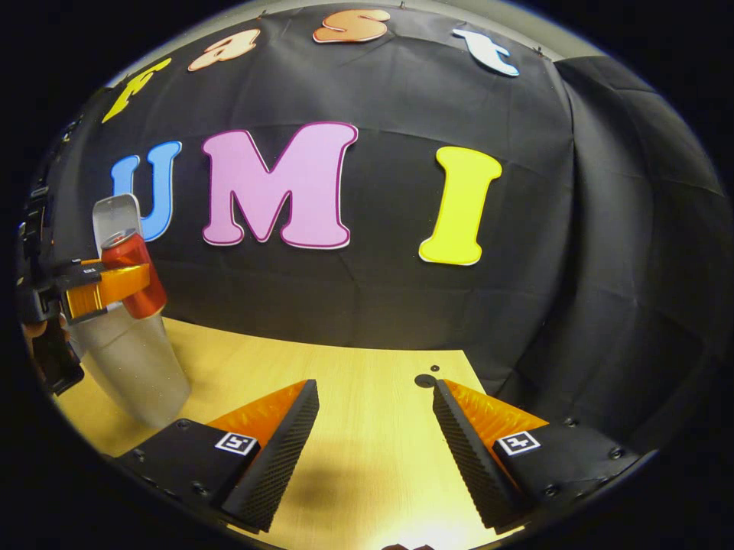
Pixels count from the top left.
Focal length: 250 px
Prompt: Guess how far the spot at (277,257) is from the lens.
A) 53.1 cm
B) 85.7 cm
C) 32.9 cm
Response: A

Prompt: Distance of the spot at (384,107) relative to the spot at (277,257)?
A) 31.1 cm
B) 44.7 cm
C) 15.0 cm
D) 21.6 cm
Response: B

Prompt: Which is at a greater distance from the camera, the spot at (327,233) or the spot at (274,415)?
A) the spot at (327,233)
B) the spot at (274,415)
Response: A

